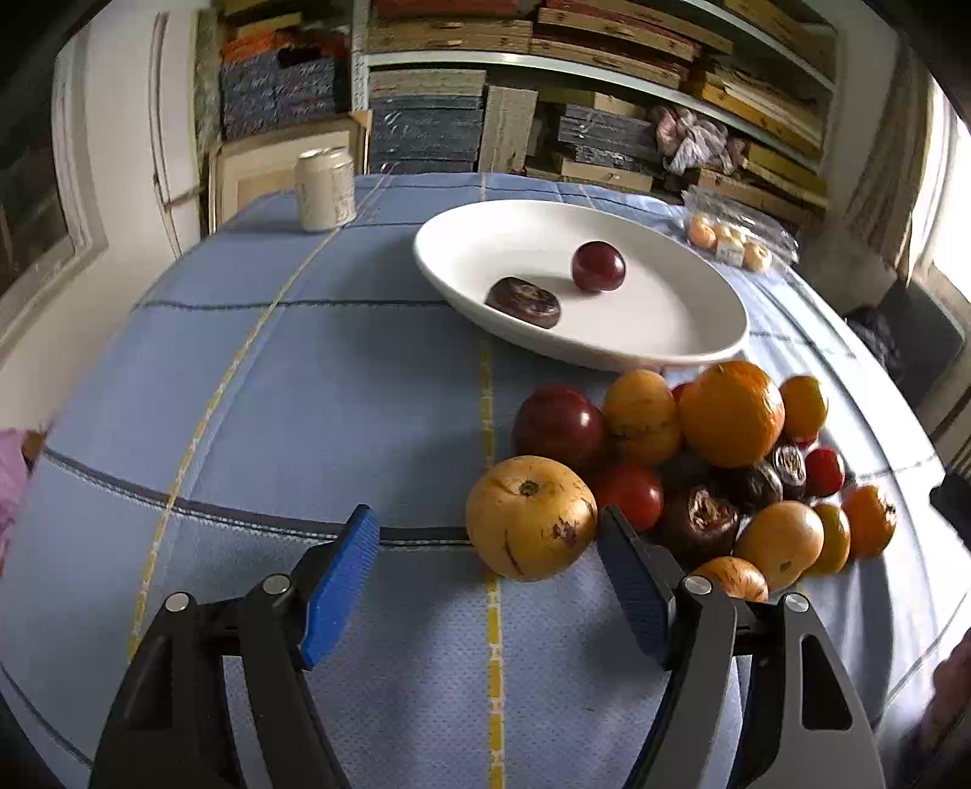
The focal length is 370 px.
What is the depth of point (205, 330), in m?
0.213
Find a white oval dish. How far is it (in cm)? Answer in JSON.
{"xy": [668, 304], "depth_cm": 27.3}
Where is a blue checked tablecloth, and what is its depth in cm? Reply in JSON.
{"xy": [304, 395], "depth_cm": 18.3}
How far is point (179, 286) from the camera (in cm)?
24.8
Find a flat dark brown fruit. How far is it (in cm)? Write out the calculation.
Position in the image: (524, 302)
Endpoints: (491, 287), (560, 315)
Span in pixels = sqrt((560 - 491)**2 + (315 - 287)**2) = 74 px
Real span ~ 4.2 cm
Depth = focal length * real span / span in pixels = 370 * 4.2 / 74 = 21.0 cm
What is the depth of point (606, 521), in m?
0.108
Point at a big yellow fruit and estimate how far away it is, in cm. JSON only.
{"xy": [531, 516], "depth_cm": 11.1}
